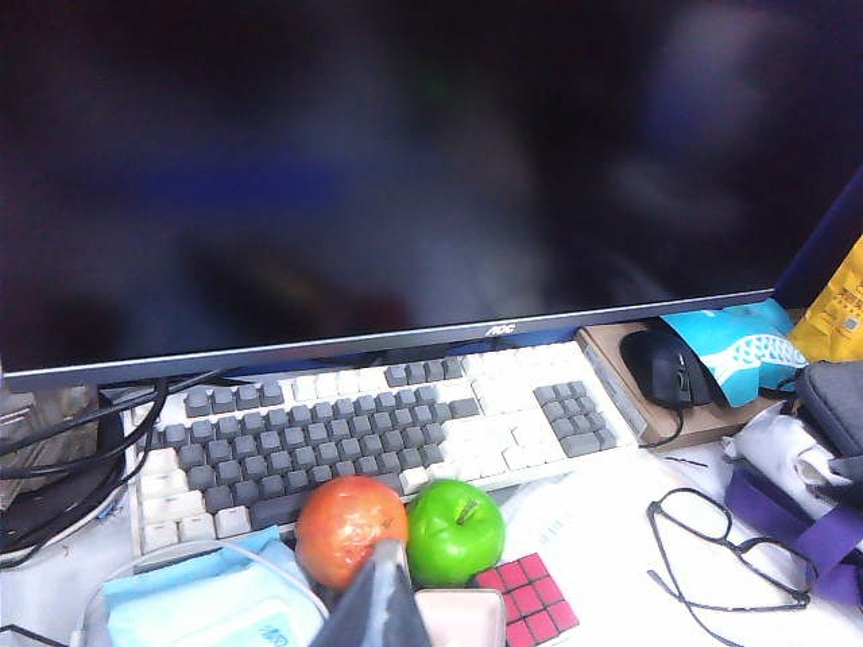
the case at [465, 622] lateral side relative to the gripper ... right
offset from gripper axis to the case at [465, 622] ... 22 millimeters to the right / 267 millimeters down
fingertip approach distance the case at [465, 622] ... 180 millimeters
